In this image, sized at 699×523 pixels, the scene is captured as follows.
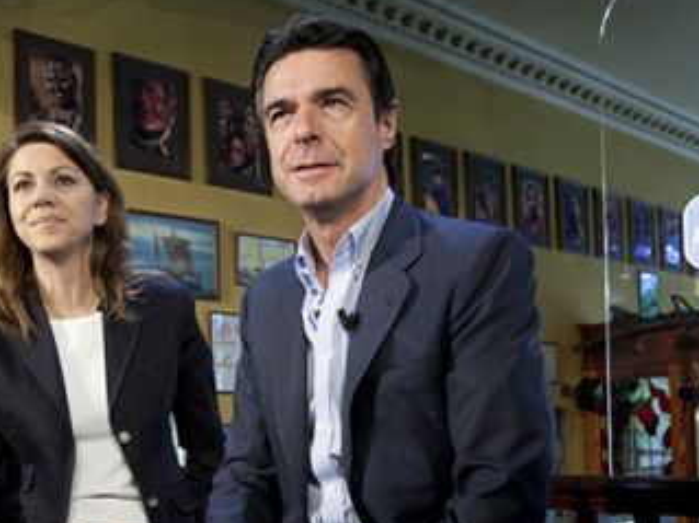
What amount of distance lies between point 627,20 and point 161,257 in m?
3.25

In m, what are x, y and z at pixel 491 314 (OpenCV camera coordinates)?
(0.19, 0.07, 1.37)

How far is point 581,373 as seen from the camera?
27.0 ft

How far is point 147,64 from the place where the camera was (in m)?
5.49

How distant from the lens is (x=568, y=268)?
8.49 metres

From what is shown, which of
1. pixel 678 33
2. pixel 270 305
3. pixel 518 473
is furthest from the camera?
pixel 678 33

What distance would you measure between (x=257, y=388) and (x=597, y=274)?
24.6 feet

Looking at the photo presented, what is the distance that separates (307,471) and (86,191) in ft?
2.70

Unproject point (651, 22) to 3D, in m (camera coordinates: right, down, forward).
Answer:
(0.75, -0.60, 2.54)

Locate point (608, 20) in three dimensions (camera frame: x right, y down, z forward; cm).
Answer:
(69, -65, 273)

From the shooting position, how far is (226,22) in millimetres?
6016

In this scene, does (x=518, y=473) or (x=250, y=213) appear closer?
(x=518, y=473)

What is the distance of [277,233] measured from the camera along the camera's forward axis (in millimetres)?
6134

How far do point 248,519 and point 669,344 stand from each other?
4.29 ft

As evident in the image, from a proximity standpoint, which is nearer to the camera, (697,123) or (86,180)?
(86,180)

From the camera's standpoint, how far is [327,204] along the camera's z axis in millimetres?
1470

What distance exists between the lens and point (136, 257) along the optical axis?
5.18 metres

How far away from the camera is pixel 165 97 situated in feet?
18.2

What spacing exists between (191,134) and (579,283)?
4141 mm

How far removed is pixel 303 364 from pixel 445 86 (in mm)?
6327

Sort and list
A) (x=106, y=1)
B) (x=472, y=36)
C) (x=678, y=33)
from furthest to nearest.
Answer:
(x=472, y=36)
(x=106, y=1)
(x=678, y=33)

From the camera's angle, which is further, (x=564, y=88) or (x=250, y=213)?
(x=564, y=88)

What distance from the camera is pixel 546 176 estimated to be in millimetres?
8377
